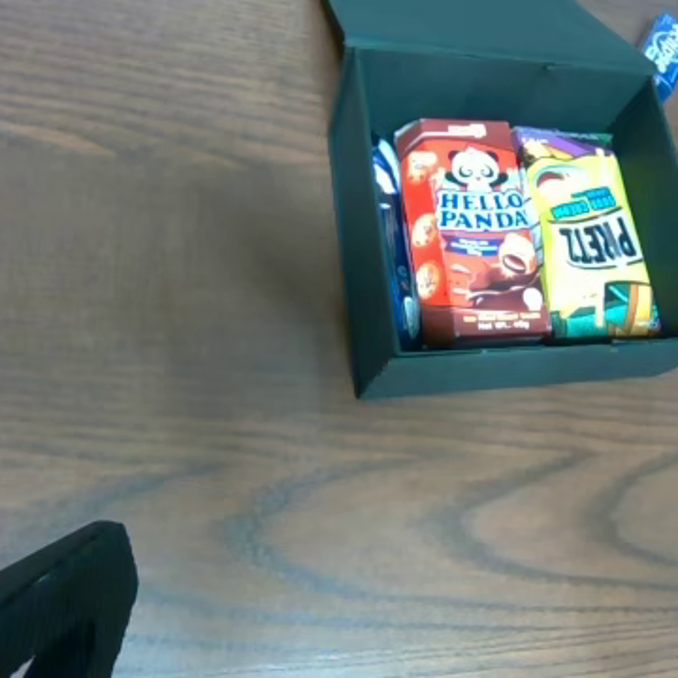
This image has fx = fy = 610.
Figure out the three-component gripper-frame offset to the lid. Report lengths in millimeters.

Right 62 millimeters, then up 80 millimeters, then forward 364 millimeters.

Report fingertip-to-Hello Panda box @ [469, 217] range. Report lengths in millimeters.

Around 281 millimeters.

